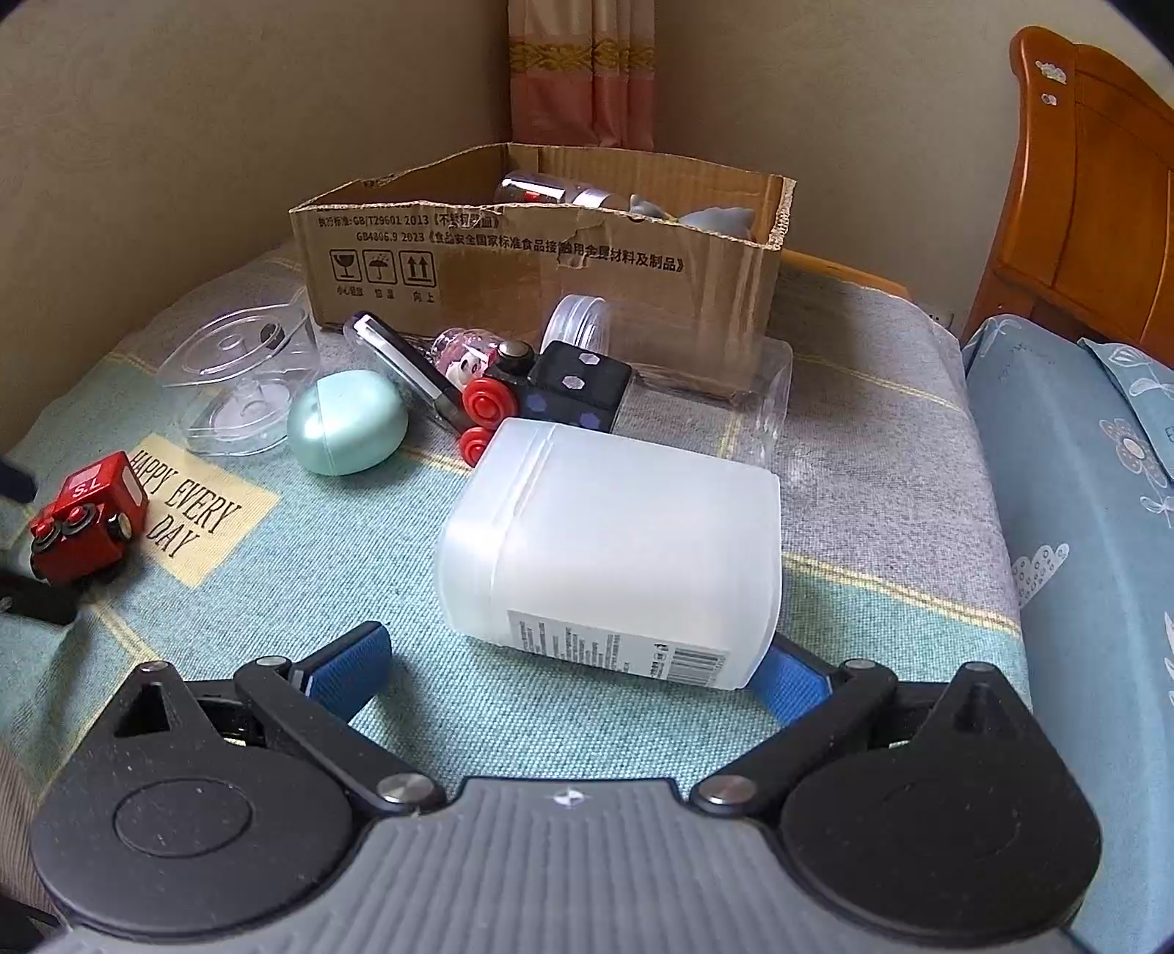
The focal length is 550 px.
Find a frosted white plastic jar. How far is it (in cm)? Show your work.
Position in the image: (616, 542)
Edges: (447, 517), (781, 588)
Apparent span = √((781 - 447)² + (588 - 517)²) = 341 px
Actual span ≈ 8.2 cm
Distance from the camera = focal length × actual span / apparent span = 550 × 8.2 / 341 = 13.2 cm
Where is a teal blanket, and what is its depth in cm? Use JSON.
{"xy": [309, 587], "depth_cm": 16.6}
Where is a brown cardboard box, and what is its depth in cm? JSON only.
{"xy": [542, 265], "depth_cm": 22.0}
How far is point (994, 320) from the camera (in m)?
0.692
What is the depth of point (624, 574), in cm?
12.2
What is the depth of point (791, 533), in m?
0.186
